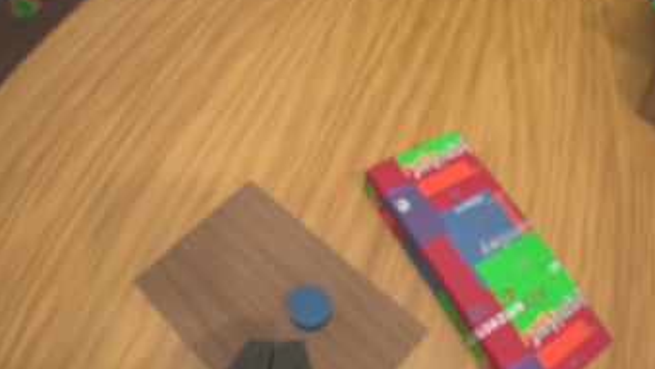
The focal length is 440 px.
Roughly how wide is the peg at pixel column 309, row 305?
~0.012 m
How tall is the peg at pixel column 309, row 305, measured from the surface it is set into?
~0.006 m
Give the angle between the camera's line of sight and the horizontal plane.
~57°
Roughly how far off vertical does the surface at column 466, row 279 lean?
~90°
